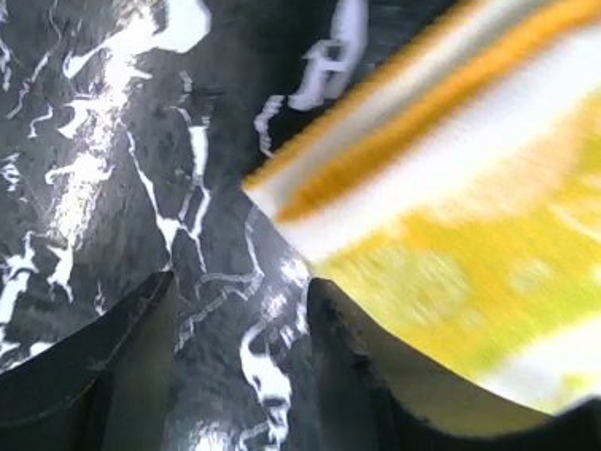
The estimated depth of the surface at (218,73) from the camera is 194 mm.
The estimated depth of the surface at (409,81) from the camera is 185 mm.
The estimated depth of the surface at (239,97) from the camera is 197 mm.
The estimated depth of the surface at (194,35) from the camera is 189 mm.
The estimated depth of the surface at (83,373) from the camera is 85 mm.
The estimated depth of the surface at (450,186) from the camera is 191 mm.
